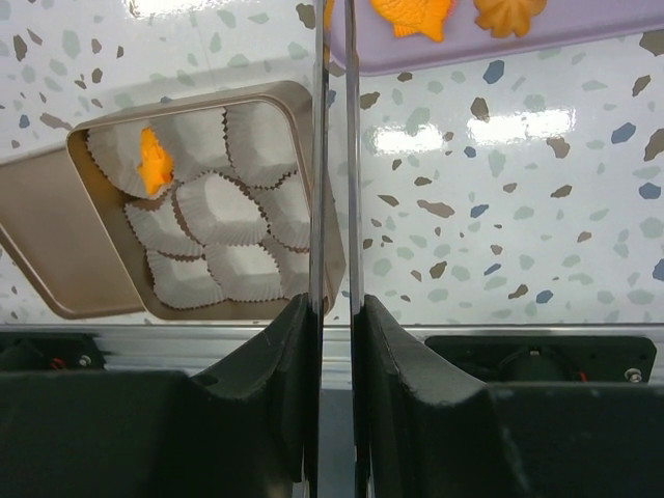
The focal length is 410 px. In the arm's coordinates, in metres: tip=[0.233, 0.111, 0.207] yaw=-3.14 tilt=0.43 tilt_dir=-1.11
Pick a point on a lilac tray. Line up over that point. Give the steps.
Lilac tray: pixel (568, 21)
Spot straight below the gripper: (390, 159)
Error right in the image ≈ 0.107 m
Error up in the image ≈ 0.095 m
Image right, in the arm's axes = (cos(yaw), sin(yaw)) = (cos(-3.14), sin(-3.14)) = (-1.000, -0.002)
Image up, in the arm's axes = (-sin(yaw), cos(yaw)) = (0.002, -1.000)
Move = error right · image right + error up · image up = 0.107 · (-1.000, -0.002) + 0.095 · (0.002, -1.000) = (-0.107, -0.095) m
New position = tip + move = (0.233, 0.111) + (-0.107, -0.095) = (0.126, 0.016) m
Distance to move = √((-0.107)² + (-0.095)²) = 0.143 m
Lined up already (within 0.02 m)? 0.143 ≥ 0.02, so no
